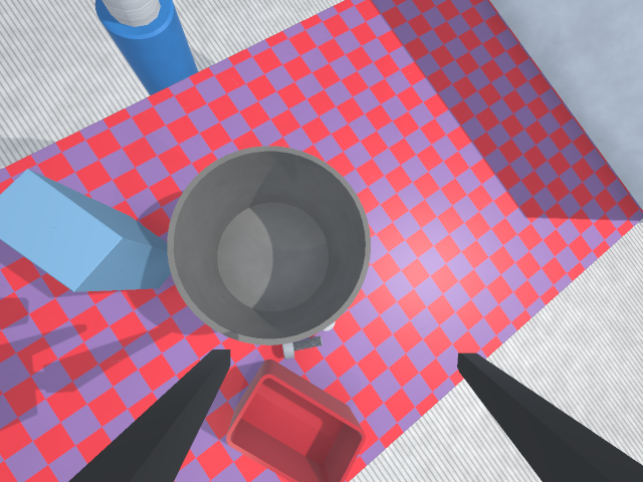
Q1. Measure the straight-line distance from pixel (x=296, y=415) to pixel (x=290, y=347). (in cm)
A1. Approximately 8.2 cm.

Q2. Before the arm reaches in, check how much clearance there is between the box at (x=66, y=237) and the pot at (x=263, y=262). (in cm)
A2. Approximately 2.3 cm.

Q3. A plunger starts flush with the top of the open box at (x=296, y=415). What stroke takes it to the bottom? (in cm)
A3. Approximately 5.6 cm.

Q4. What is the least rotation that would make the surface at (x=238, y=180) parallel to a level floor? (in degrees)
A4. Approximately 86 deg.

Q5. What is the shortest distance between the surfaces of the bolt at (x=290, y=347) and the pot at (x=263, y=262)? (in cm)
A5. Approximately 2.6 cm.

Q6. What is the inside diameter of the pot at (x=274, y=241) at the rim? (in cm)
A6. Approximately 15.2 cm.

